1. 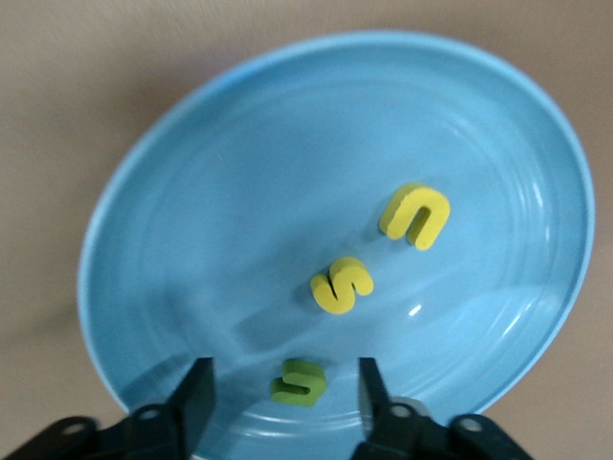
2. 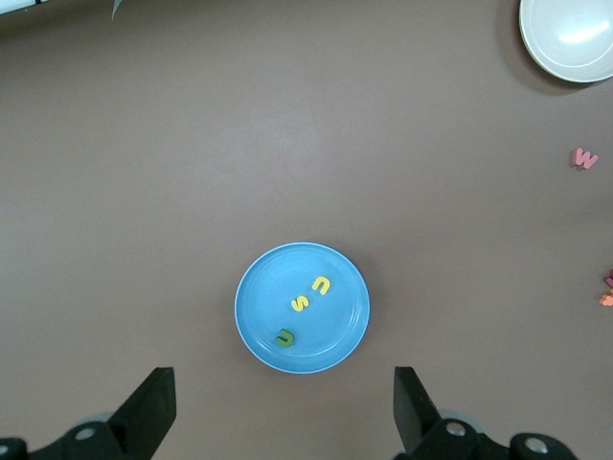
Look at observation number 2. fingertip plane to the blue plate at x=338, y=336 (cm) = 39.1
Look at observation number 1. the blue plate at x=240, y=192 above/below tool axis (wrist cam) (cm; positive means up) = 8.0
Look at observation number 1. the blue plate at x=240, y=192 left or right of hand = left
